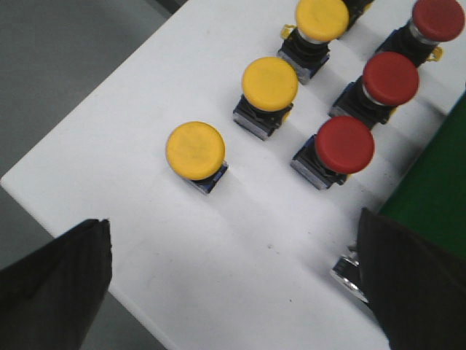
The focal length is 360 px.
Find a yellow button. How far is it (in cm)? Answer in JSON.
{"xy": [194, 151], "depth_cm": 22.8}
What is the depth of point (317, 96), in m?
0.319
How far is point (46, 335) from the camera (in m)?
0.076
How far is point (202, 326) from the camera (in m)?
0.273
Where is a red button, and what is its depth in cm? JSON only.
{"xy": [345, 146], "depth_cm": 23.2}
